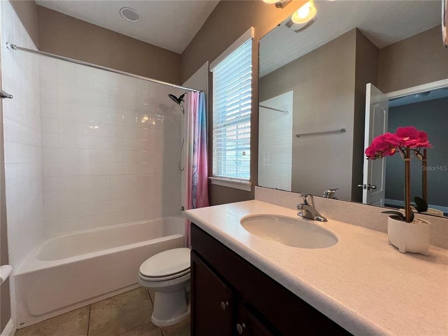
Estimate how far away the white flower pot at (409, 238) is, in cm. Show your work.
Edges: (387, 235), (430, 235)
True span ~ 13.1 cm
Span in the image = 430 - 387 = 43 px
Focal length ~ 180 px
Distance = focal length * true span / span in the image = 180 * 13.1 / 43 = 54.8 cm
